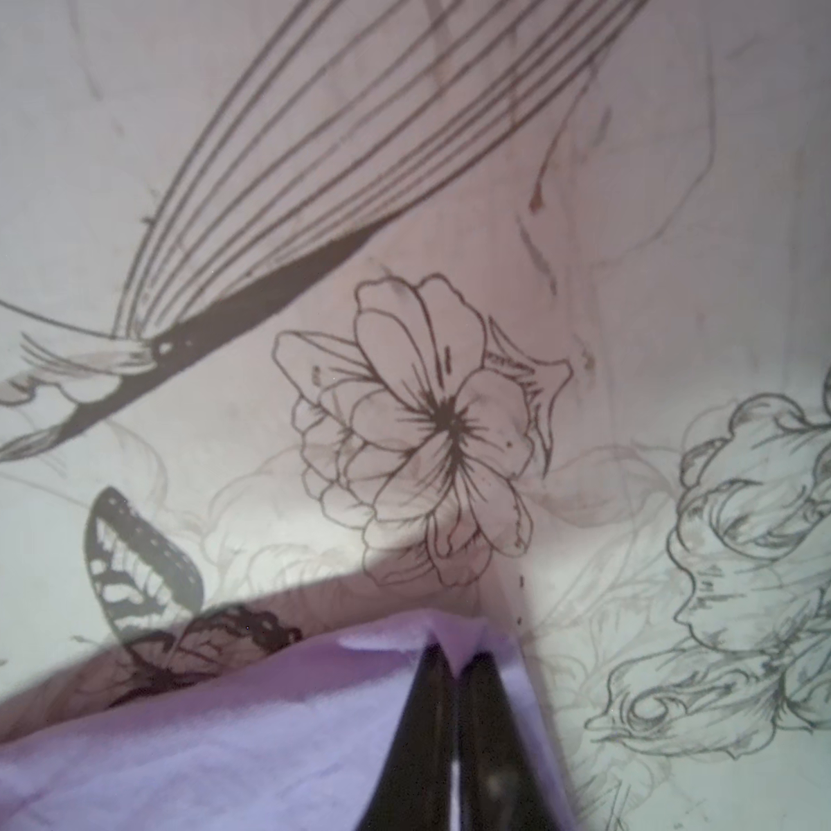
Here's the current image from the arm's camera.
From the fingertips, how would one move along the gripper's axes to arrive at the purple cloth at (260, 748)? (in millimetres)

Left 45 millimeters, down 24 millimeters, back 0 millimeters

